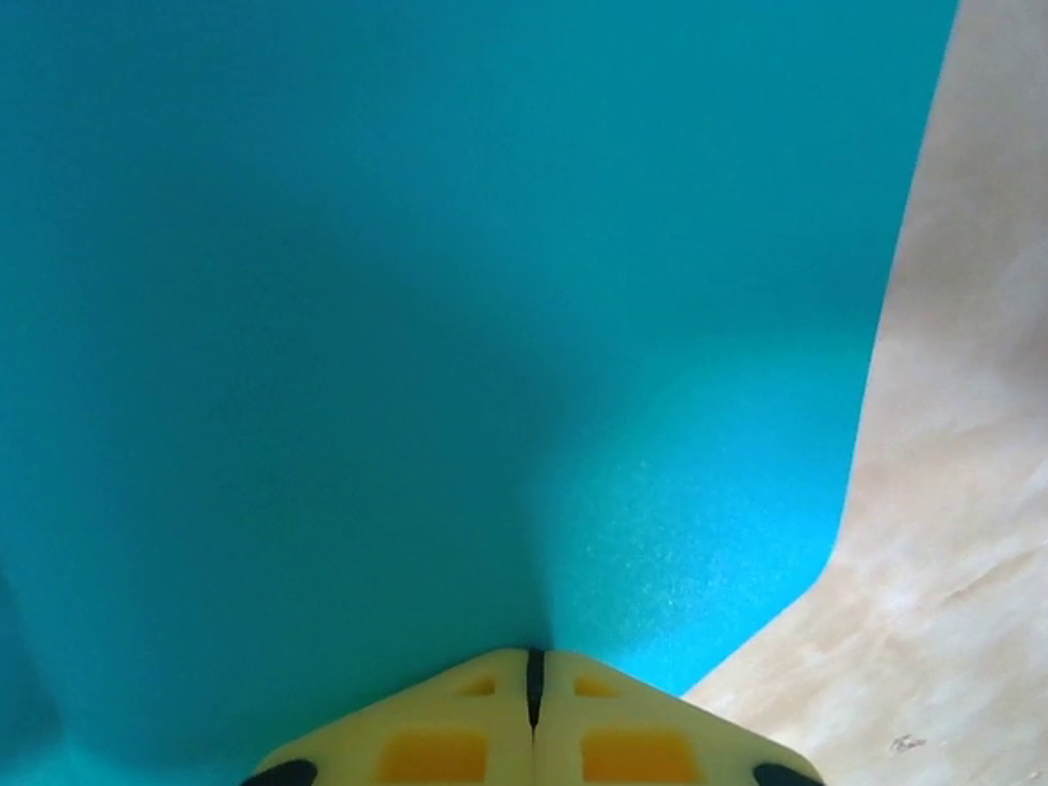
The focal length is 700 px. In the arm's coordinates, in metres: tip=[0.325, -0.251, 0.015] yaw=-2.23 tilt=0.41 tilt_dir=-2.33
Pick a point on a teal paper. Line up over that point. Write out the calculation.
Teal paper: pixel (420, 336)
Going straight down, the gripper lands at: (530, 679)
Error right in the image: about -0.012 m
Error up in the image: about 0.051 m
Image right, in the arm's axes = (cos(yaw), sin(yaw)) = (cos(-2.23), sin(-2.23)) = (-0.612, -0.790)
Image up, in the arm's axes = (-sin(yaw), cos(yaw)) = (0.790, -0.612)
Move = error right * image right + error up * image up = -0.012 * (-0.612, -0.790) + 0.051 * (0.790, -0.612) = (0.048, -0.022) m
Target = tip + move = (0.325, -0.251) + (0.048, -0.022) = (0.373, -0.273) m
Distance to move = sqrt(0.048^2 + (-0.022)^2) = 0.053 m
Lined up before moving (within 0.02 m)? 0.053 >= 0.02, so no
